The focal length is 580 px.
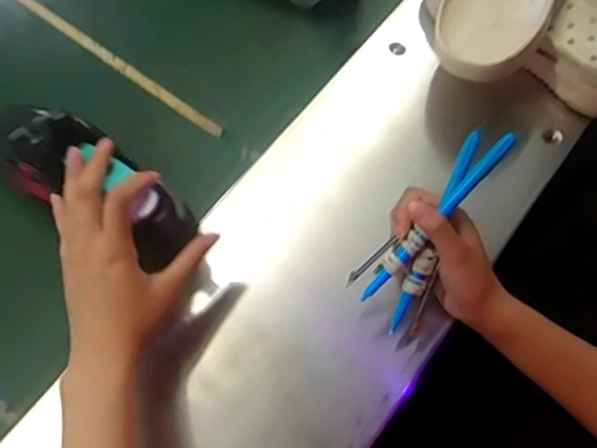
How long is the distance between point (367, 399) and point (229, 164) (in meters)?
0.27

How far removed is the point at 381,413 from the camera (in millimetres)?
462

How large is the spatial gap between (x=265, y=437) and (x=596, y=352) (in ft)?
0.90

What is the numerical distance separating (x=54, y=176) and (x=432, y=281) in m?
0.32

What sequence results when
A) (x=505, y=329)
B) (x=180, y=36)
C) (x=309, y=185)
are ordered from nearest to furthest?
1. (x=505, y=329)
2. (x=309, y=185)
3. (x=180, y=36)

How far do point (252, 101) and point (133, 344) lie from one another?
289mm

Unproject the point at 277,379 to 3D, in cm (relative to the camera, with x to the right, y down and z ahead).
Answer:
(-1.7, 12.6, 46.9)

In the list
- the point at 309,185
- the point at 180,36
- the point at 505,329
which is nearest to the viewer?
the point at 505,329

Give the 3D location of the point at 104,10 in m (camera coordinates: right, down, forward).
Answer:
(-0.220, -0.242, 0.666)

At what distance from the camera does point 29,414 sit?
484mm

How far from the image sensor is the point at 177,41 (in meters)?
0.63

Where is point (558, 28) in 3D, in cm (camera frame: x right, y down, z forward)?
(24.7, -18.6, 53.7)

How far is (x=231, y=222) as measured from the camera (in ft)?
1.93

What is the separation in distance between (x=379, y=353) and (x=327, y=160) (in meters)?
0.20

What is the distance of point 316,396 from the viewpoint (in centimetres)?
46.6

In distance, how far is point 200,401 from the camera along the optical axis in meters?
0.47

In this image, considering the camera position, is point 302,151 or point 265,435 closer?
point 265,435

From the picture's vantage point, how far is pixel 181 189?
2.005ft

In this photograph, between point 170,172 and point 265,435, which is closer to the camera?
point 265,435

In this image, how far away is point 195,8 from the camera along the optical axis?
64.2 cm

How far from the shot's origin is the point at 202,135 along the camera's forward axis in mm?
600

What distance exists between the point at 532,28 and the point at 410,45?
0.13m

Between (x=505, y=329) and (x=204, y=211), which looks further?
(x=204, y=211)
